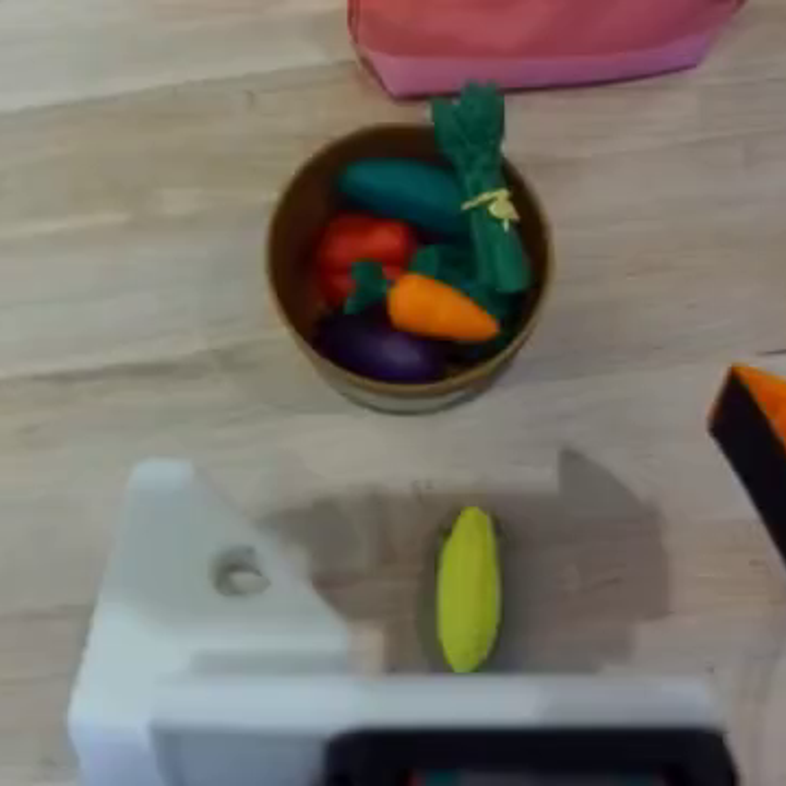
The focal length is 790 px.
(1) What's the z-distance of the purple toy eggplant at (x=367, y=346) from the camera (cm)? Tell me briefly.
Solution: Its depth is about 42.5 cm.
